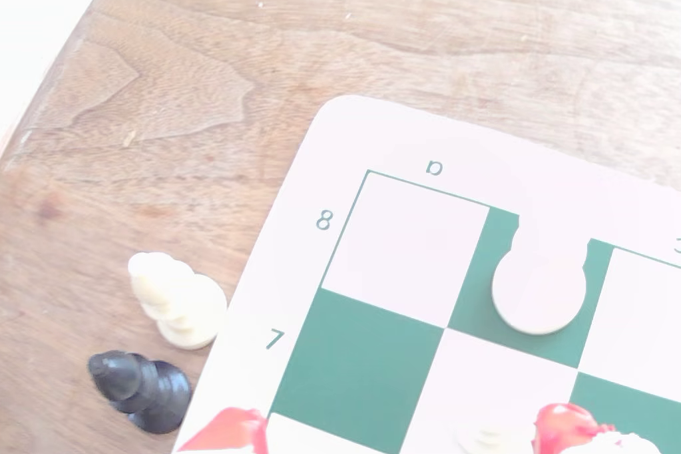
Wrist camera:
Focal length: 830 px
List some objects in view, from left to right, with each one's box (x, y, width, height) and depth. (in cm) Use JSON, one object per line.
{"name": "black chess piece", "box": [88, 350, 103, 84], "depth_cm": 19.7}
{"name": "white chess piece", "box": [128, 252, 99, 97], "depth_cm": 21.3}
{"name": "white chess piece", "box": [491, 218, 97, 117], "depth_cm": 22.2}

